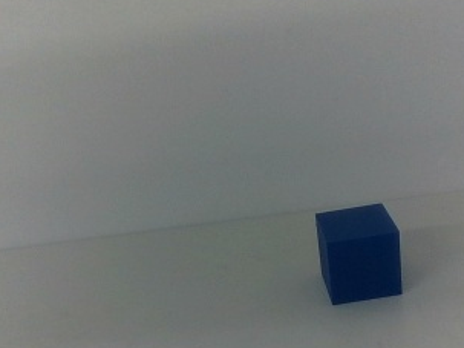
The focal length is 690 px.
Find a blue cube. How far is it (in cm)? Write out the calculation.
Location: (357, 230)
Opposite edges: (353, 209), (367, 298)
Size in pixels = sqrt((367 - 353)^2 + (298 - 209)^2) = 90 px
Real size: about 6.4 cm
Depth = focal length * real size / size in pixels = 690 * 6.4 / 90 = 49.1 cm
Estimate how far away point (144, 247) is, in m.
0.629
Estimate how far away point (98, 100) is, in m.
0.610
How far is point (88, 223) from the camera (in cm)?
66.5
